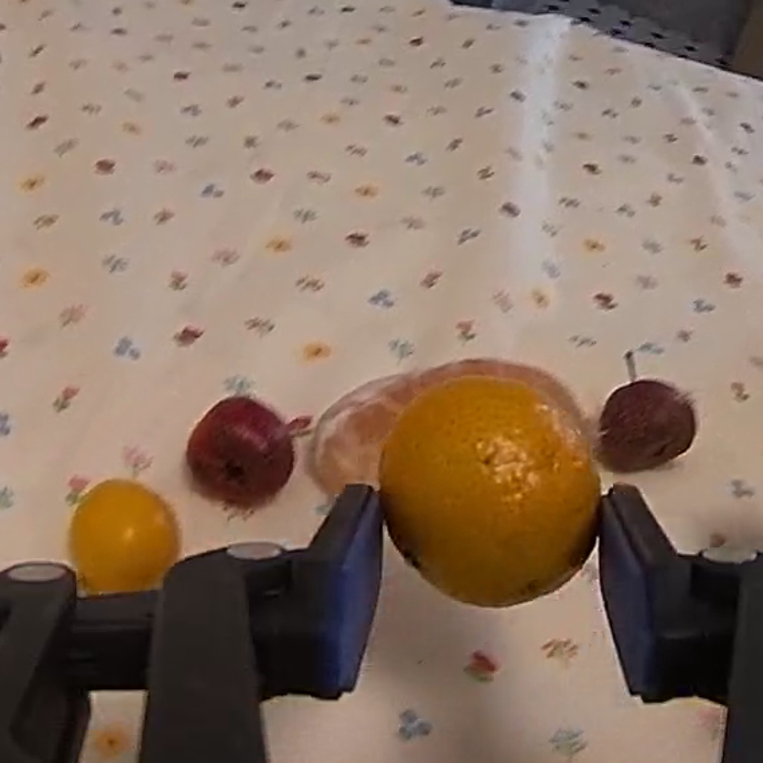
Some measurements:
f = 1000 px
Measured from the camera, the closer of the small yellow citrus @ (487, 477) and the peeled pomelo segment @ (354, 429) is the small yellow citrus.
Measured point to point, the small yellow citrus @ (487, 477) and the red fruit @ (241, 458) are 9.8 cm apart.
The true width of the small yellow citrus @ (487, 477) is 3.5 cm.
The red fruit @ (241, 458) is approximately 2.5 cm in width.
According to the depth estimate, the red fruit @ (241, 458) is 21.9 cm from the camera.
